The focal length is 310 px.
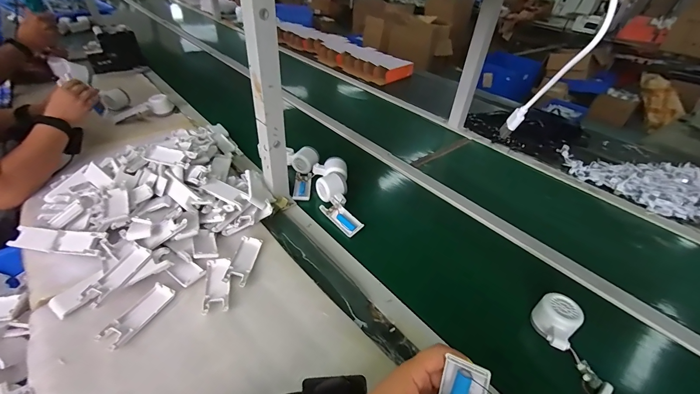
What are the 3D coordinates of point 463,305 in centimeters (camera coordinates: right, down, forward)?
(21.2, 20.4, 58.1)

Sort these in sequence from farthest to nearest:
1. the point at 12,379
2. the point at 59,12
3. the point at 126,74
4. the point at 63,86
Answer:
the point at 59,12
the point at 126,74
the point at 63,86
the point at 12,379

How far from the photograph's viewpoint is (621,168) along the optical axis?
0.838 metres

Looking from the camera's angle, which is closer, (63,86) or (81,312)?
(81,312)

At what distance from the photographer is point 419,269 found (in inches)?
25.58

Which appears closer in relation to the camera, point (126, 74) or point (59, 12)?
point (126, 74)

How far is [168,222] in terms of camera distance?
554 millimetres

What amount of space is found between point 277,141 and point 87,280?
0.378 metres

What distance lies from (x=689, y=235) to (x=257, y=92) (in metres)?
1.011

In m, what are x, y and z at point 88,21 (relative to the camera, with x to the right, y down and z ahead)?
(-1.401, -0.939, 1.663)

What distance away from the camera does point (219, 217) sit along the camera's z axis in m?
0.571

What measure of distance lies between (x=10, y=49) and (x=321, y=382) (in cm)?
130.0

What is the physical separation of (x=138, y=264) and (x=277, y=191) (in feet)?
0.929

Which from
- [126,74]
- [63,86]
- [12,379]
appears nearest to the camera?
[12,379]

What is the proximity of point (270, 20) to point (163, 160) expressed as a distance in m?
0.352

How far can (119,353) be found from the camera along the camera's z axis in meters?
0.420

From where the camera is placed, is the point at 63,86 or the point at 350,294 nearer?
the point at 350,294

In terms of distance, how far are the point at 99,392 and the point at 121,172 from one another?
41.1 cm

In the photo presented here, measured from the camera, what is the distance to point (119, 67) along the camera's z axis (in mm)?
1244

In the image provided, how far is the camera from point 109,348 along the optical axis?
0.419 metres

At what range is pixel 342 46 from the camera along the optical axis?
1595mm

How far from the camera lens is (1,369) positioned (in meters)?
0.428

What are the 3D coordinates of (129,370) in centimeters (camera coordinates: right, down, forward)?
(-29.0, 22.8, 40.8)
